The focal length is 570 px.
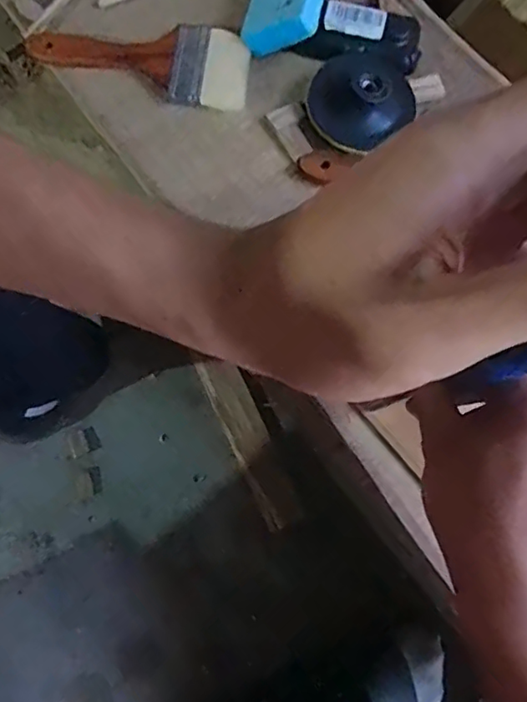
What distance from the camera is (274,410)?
702 mm

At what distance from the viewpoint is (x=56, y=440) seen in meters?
0.664

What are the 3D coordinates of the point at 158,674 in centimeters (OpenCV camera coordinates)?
(-11.2, 34.0, 61.0)

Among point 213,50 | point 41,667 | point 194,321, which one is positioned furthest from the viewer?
point 41,667

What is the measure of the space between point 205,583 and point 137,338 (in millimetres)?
290

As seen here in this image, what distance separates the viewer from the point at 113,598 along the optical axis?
0.632 metres

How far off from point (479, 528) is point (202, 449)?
47.4cm

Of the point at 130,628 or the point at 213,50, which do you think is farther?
the point at 130,628

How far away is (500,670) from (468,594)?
0.028 metres

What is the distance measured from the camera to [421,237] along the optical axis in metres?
0.138

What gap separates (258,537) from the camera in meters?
0.669

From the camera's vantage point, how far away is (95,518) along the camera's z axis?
656 mm

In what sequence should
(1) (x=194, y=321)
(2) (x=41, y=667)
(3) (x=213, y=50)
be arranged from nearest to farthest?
(1) (x=194, y=321) → (3) (x=213, y=50) → (2) (x=41, y=667)

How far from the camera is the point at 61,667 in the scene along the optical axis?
1.959 ft

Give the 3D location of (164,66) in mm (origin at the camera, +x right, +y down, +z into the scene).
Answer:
(-82, -235, 461)

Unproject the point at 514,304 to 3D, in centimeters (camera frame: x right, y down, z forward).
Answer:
(5.3, -1.0, 12.3)

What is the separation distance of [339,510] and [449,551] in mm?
424

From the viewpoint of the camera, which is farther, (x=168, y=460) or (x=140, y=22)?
(x=168, y=460)

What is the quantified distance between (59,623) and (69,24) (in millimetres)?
594

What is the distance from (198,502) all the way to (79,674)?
0.691ft

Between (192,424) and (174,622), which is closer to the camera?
(174,622)

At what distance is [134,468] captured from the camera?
678 mm

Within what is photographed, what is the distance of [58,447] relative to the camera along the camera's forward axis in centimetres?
66.3
